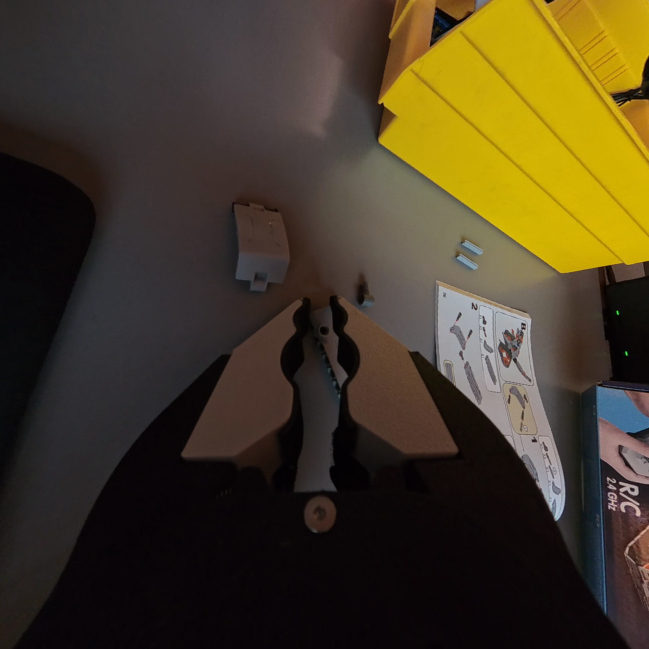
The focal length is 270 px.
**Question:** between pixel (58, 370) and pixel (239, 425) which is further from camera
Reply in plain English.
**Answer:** Pixel (58, 370), by depth.

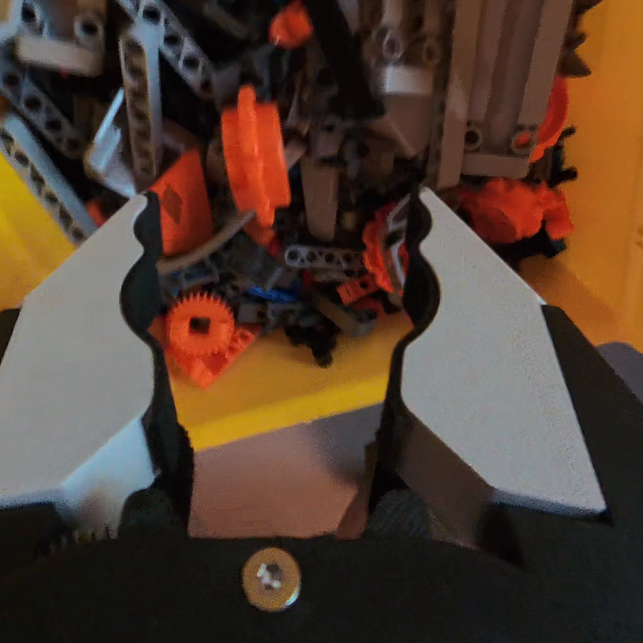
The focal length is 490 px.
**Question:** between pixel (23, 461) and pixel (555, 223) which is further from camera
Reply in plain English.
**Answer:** Pixel (555, 223), by depth.

